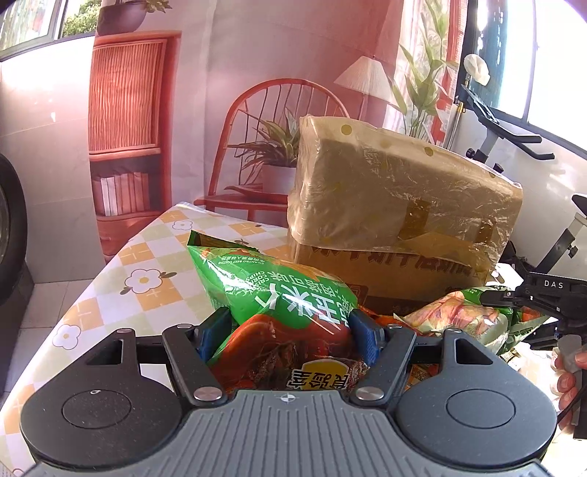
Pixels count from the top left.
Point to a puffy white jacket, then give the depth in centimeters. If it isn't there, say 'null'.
null
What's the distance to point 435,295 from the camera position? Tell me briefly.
The estimated depth of point 435,295 from the camera is 32.7 cm.
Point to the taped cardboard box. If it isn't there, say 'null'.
396,198
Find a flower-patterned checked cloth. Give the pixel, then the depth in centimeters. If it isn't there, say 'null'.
146,278, 33.8 cm
